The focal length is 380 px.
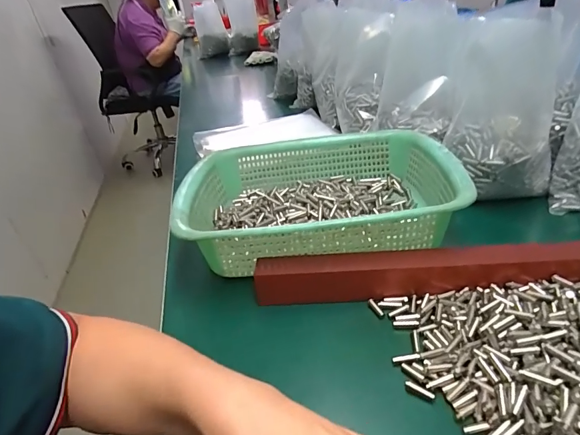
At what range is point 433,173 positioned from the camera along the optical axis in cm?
42.6

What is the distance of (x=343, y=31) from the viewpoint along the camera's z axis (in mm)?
686

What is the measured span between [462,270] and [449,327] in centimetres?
5.3

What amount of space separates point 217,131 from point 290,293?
438 mm

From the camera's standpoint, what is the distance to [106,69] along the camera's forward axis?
2.100 metres

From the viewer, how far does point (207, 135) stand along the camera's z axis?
2.283 feet

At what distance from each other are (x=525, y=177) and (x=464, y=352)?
0.830 ft

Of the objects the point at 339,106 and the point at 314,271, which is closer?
the point at 314,271

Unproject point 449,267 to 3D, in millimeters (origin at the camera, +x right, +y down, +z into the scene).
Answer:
(143, 45, 331)

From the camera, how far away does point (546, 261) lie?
1.054ft

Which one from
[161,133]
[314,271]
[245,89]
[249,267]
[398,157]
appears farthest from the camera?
[161,133]

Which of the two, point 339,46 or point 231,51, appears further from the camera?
point 231,51

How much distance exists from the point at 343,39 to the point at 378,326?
0.566 metres

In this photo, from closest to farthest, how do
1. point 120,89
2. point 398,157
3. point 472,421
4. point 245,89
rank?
point 472,421, point 398,157, point 245,89, point 120,89

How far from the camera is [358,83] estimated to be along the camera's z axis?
2.212 ft

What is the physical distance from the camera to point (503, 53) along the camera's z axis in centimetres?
40.0

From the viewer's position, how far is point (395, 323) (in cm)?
32.5

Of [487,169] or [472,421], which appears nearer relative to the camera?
[472,421]

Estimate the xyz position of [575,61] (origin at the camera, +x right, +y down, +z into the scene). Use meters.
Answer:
(0.362, -0.198, 0.445)

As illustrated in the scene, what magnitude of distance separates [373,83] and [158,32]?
1.956 meters

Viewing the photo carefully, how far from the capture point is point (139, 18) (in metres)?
2.017

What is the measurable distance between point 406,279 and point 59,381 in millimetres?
276

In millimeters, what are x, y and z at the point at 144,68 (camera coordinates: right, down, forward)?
(-790, -816, 2083)
